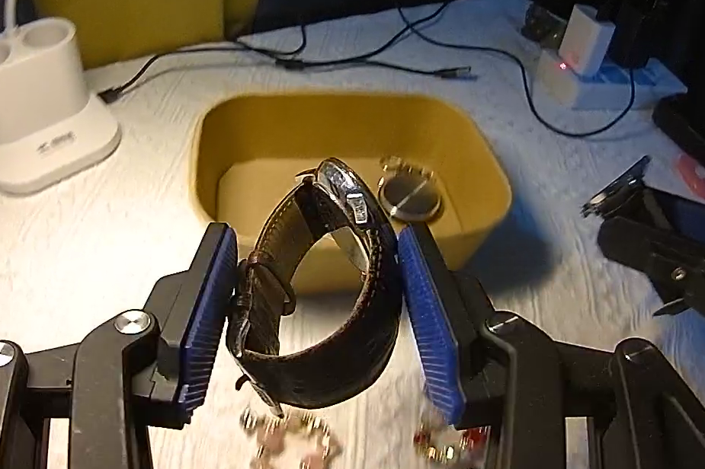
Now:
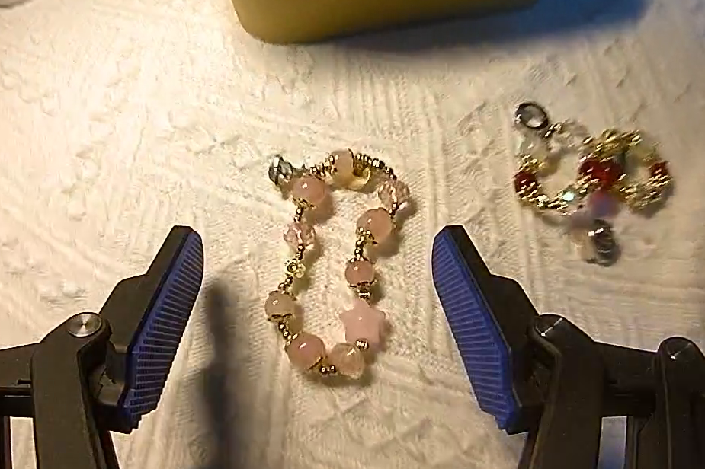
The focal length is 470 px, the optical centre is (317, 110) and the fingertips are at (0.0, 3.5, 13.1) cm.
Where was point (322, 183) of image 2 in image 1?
[278, 430]
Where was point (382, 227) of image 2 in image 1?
[317, 465]
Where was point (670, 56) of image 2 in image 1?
[564, 324]
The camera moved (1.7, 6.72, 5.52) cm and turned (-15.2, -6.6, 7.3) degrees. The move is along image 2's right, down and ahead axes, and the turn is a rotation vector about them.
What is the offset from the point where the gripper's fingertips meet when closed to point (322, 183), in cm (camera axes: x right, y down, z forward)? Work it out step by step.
Same point in image 1: (278, 430)
Lens distortion: too large to triangulate
Depth ≈ 13.9 cm
Right of the camera = (x − centre x) × depth ÷ focal length = (322 − 317) × 13.9 ÷ 470 = 0.1 cm
Down from the camera = (y − centre y) × depth ÷ focal length = (183 − 110) × 13.9 ÷ 470 = 2.2 cm
From the fingertips = (right, down, depth) − fingertips = (0.1, 2.2, 13.9) − (0.0, 3.5, 13.1) = (0.1, -1.3, 0.8) cm
Would the fingertips close on that exact spot? maybe
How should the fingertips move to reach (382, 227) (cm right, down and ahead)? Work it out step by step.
Same point in image 1: (317, 465)
Lens distortion: too large to triangulate
Depth ≈ 12.8 cm
Right of the camera = (x − centre x) × depth ÷ focal length = (382 − 317) × 12.8 ÷ 470 = 1.8 cm
Down from the camera = (y − centre y) × depth ÷ focal length = (227 − 110) × 12.8 ÷ 470 = 3.2 cm
From the fingertips = (right, down, depth) − fingertips = (1.8, 3.2, 12.8) − (0.0, 3.5, 13.1) = (1.8, -0.3, -0.3) cm
Would the fingertips close on that exact spot? yes
